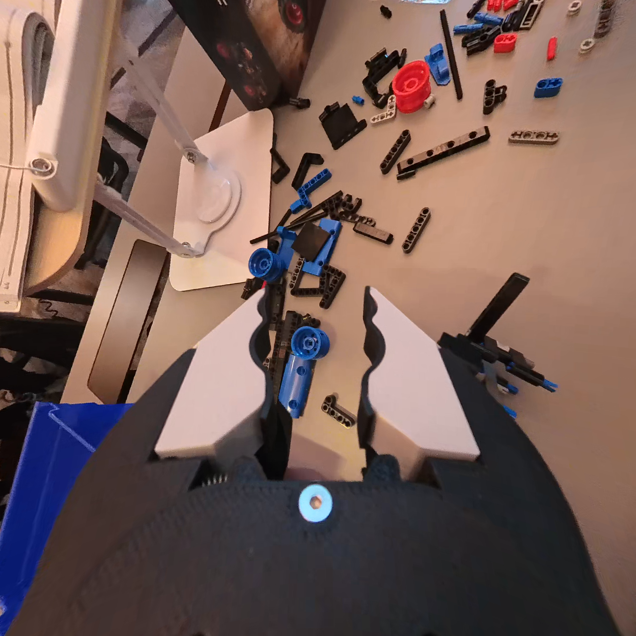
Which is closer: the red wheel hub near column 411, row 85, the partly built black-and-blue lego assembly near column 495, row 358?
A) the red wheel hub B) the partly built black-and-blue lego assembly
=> B
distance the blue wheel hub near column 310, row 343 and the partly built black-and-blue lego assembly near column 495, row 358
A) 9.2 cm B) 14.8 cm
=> B
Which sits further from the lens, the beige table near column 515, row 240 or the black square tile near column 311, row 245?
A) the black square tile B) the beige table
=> A
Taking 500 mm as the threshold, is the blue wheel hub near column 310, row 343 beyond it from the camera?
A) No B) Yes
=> A
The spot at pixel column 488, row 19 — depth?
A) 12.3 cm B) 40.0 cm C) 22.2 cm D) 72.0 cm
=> C
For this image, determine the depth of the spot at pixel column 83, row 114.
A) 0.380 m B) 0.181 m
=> B
